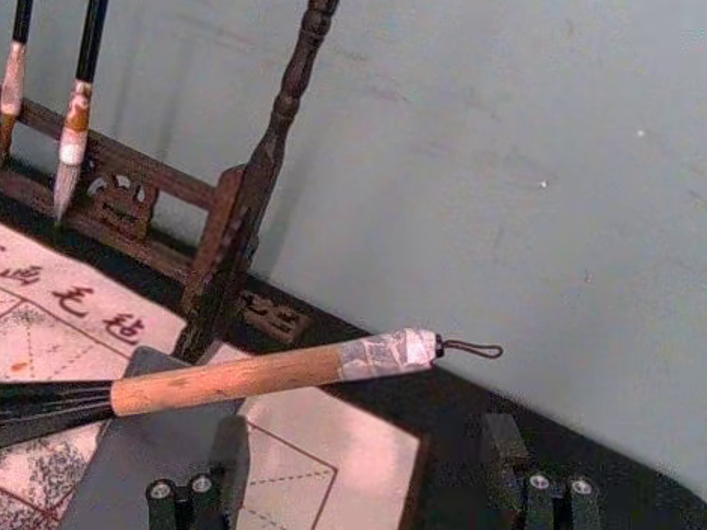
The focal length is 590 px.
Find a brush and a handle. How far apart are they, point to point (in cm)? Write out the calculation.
Brush: at (74, 139), depth ≈ 30.3 cm
Handle: at (400, 351), depth ≈ 20.0 cm
Gap in the image plane ≈ 18.1 cm
Depth gap = 30.3 − 20.0 = 10.3 cm
Straight-line distance = √(gap in the image plane² + depth gap²) = √(18.1² + 10.3²) = 20.8 cm
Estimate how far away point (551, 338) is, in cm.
42.0
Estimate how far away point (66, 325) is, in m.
0.34
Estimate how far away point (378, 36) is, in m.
0.38
